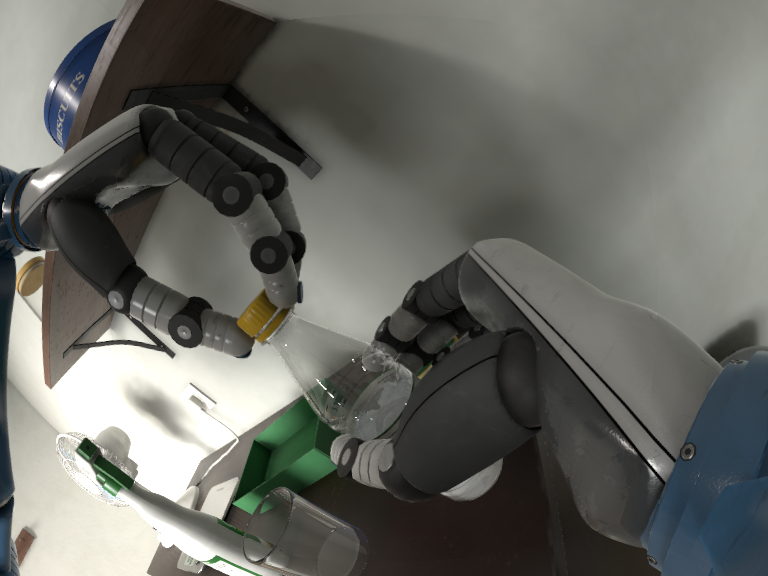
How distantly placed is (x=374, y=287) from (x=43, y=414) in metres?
2.302

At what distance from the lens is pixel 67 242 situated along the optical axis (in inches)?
5.41

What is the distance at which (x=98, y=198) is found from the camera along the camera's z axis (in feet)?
0.516

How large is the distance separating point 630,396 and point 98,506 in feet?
8.234

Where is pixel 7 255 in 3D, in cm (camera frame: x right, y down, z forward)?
(-33.8, -2.9, 18.0)

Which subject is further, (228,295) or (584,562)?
(228,295)

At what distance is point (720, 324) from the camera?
0.484 meters

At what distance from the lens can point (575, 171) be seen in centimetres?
40.8

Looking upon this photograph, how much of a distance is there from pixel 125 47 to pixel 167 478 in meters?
1.617

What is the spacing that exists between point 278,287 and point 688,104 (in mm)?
582

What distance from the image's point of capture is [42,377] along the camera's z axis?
0.998m

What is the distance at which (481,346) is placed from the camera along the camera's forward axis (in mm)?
105

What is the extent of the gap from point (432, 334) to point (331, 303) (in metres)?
0.343

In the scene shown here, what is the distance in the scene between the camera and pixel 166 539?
59.9cm

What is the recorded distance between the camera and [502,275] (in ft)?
0.415

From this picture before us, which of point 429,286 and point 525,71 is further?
point 525,71

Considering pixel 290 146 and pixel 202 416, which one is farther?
pixel 202 416

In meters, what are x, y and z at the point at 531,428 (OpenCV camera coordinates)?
(0.048, 0.045, 0.099)

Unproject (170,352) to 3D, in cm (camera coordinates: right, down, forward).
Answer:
(-49.2, 14.9, 69.1)

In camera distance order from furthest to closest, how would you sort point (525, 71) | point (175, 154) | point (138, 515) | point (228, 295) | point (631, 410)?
point (138, 515) > point (228, 295) > point (525, 71) > point (175, 154) > point (631, 410)

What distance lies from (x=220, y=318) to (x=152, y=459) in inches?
55.72

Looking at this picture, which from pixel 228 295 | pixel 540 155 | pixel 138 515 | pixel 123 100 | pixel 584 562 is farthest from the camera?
pixel 138 515

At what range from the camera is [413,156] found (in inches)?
17.01
